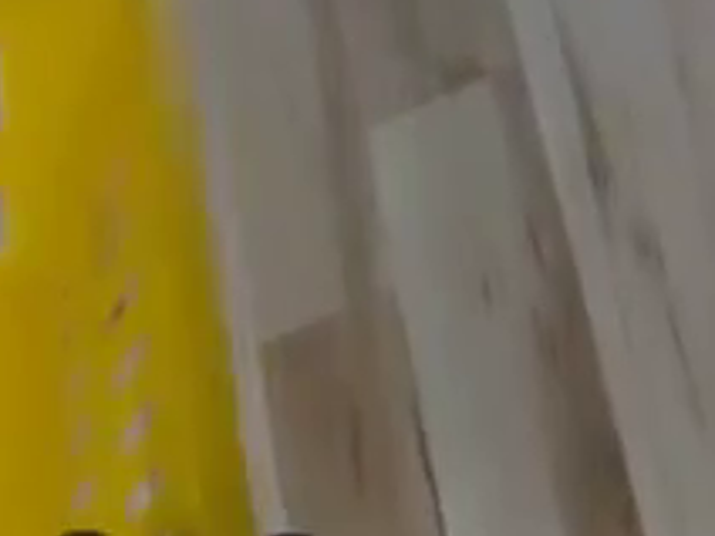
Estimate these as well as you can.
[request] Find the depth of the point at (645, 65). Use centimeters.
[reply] That's 29.0 centimeters.
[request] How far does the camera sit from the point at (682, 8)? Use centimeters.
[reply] 29.0 centimeters, roughly.
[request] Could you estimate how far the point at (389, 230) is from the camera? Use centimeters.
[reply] It's about 30.8 centimeters away.
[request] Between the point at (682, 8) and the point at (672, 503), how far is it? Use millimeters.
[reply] 118 millimeters or so.
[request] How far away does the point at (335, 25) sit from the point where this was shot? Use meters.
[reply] That's 0.337 meters.
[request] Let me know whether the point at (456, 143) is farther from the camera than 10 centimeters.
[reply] Yes.
